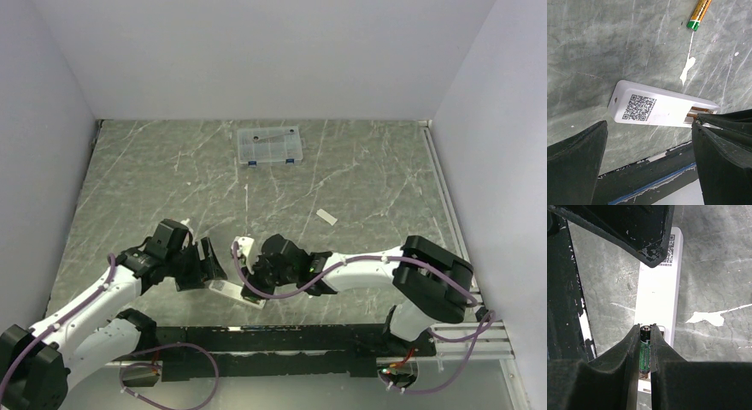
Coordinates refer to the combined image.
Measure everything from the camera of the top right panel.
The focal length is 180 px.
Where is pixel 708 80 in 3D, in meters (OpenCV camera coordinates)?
(0.076, -0.028, 0.236)

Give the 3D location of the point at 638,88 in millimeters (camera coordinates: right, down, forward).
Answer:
(-10, -13, 165)

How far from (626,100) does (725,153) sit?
9.8 cm

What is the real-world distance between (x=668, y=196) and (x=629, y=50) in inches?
11.05

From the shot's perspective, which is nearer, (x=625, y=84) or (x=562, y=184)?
(x=562, y=184)

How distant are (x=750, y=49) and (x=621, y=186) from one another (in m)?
0.259

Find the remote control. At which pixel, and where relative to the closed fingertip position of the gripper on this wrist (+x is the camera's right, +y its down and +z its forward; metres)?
[659,108], offset (0.011, -0.012, 0.034)

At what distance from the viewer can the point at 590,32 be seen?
5.44 inches

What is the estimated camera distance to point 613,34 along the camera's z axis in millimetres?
147

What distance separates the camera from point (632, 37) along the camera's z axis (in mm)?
157

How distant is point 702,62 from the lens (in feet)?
0.701

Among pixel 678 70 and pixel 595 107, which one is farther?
pixel 678 70

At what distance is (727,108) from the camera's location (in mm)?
296

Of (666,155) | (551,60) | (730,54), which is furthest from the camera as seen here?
(666,155)

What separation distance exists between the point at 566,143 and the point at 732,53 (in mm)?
220

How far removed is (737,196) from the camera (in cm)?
6.5

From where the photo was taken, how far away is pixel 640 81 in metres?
0.183

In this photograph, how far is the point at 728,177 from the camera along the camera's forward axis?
0.073 metres
